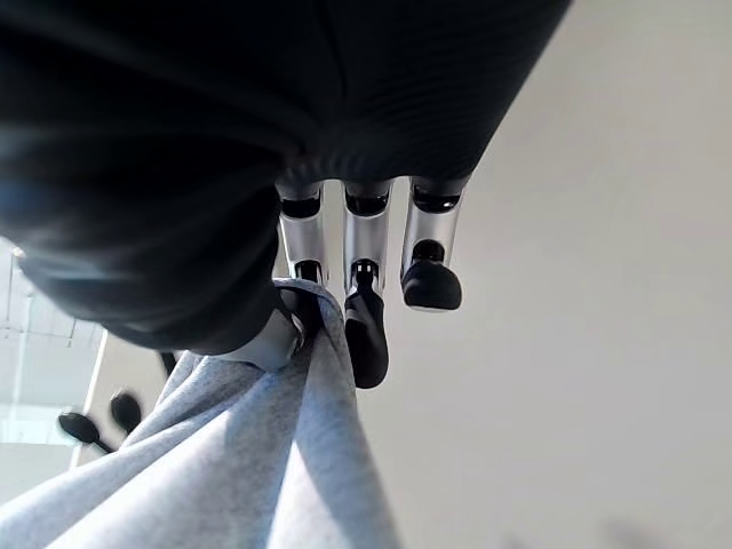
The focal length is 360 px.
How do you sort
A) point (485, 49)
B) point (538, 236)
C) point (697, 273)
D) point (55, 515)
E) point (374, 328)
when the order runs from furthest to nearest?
point (538, 236) > point (697, 273) > point (374, 328) > point (55, 515) > point (485, 49)

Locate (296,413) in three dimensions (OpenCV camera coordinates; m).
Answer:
(-0.014, 0.032, 0.096)

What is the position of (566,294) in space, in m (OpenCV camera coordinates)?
(0.272, 0.003, 0.452)

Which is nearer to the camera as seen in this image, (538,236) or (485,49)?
(485,49)

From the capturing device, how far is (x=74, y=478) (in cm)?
9.2

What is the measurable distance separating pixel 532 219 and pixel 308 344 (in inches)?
18.36

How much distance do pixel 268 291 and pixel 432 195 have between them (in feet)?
0.220

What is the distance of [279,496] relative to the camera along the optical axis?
0.270ft

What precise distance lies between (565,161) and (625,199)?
0.288 feet

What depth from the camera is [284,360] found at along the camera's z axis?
10.9cm

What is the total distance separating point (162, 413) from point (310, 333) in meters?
0.047

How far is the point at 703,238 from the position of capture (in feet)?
1.243

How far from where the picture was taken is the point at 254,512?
8.3cm

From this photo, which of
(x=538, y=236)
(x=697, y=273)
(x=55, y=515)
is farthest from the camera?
(x=538, y=236)

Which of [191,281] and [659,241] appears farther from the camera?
[659,241]

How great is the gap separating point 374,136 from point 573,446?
49.4 cm

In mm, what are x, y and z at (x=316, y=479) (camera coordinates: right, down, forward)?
(-7, 41, 79)

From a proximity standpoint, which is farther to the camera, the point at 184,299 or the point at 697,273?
the point at 697,273

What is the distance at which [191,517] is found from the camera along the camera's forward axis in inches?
3.17

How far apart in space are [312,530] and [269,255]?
57 millimetres

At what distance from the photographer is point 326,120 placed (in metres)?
0.066

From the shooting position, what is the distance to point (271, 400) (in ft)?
0.325

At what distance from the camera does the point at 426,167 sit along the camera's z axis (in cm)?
9.4
